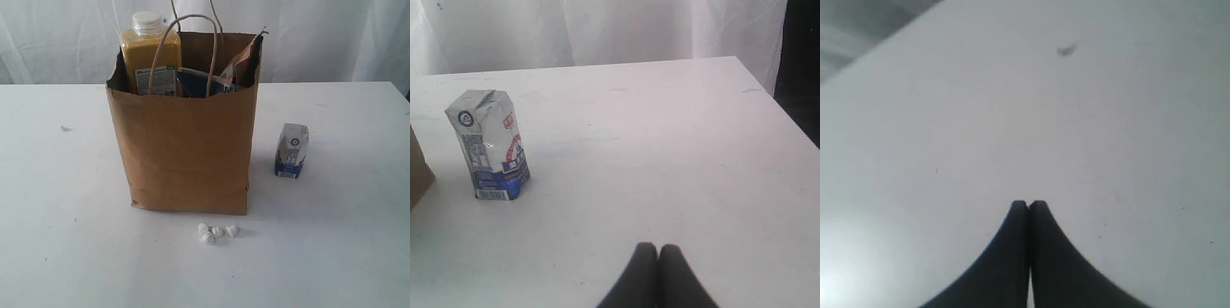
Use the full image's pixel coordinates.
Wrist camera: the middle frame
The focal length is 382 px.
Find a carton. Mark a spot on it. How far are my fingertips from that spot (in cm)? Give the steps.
Where the fingertips would meet: pixel (656, 270), depth ≈ 12.0 cm
Carton: pixel (487, 145), depth ≈ 36.2 cm
Ahead = object depth − fingertip depth = 36.2 − 12.0 = 24.2 cm
Right of the fingertips ≈ -16.0 cm
Down from the fingertips ≈ -5.3 cm
Straight-line distance = √(ahead² + right² + down²) = √(24.2² + (-16.0)² + (-5.3)²) = 29.5 cm
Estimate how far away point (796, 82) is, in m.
2.287
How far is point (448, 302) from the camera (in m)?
0.300
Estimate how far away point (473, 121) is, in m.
0.346
